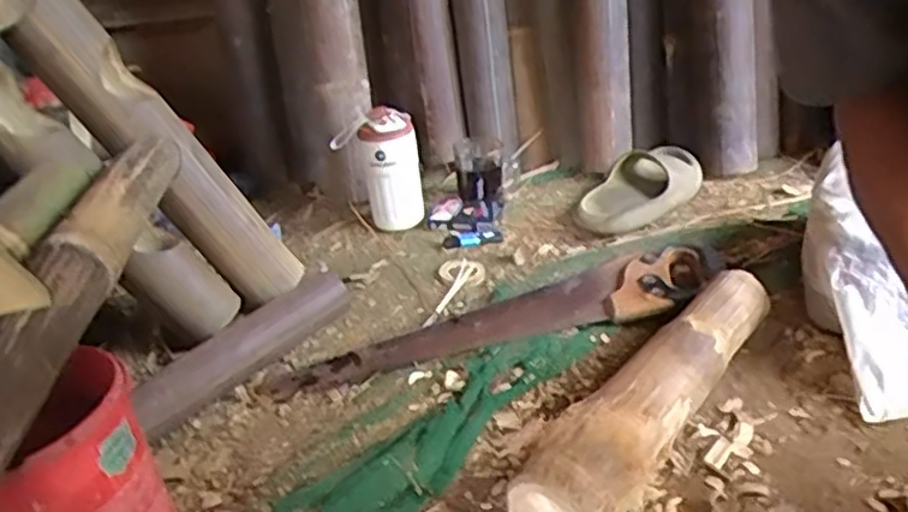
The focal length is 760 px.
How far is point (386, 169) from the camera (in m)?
1.033
